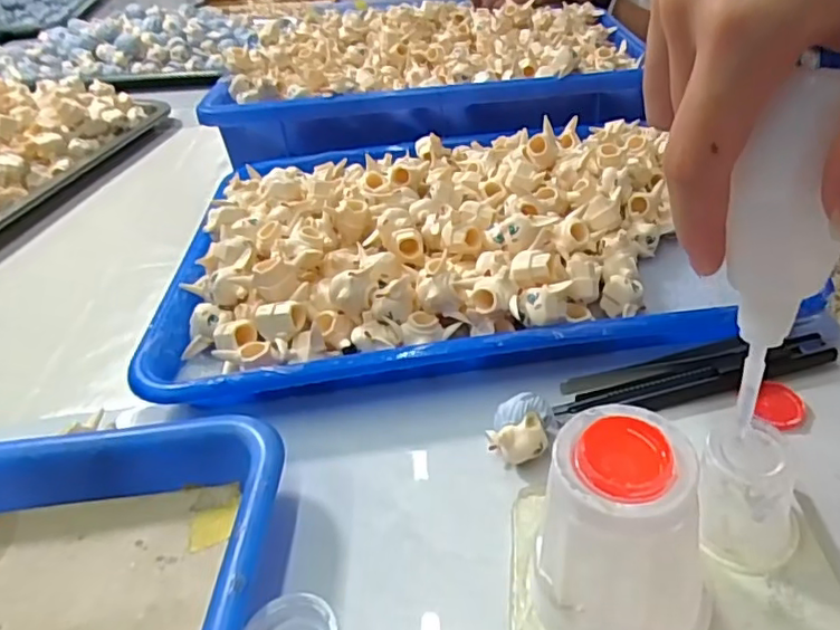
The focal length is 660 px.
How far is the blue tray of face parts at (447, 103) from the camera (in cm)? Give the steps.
Edges: (202, 123), (643, 59)
True span ≈ 40.5 cm
Span in pixels = √((643 − 202)² + (123 − 59)²) = 446 px
Depth = focal length × true span ÷ span in pixels = 660 × 40.5 ÷ 446 = 59.9 cm
